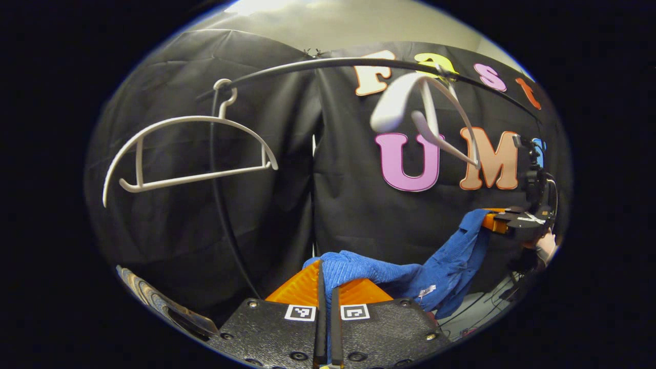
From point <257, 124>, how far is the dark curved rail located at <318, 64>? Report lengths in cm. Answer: 50.2 centimeters
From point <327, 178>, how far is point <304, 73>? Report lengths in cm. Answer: 78.8 centimeters
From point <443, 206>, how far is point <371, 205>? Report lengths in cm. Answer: 34.8 centimeters
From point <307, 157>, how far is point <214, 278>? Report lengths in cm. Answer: 81.8 centimeters
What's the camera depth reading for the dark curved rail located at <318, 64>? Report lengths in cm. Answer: 17.9 centimeters
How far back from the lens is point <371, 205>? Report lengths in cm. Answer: 77.8 centimeters
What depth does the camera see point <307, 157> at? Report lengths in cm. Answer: 88.3 centimeters
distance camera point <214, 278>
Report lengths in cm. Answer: 44.2 centimeters
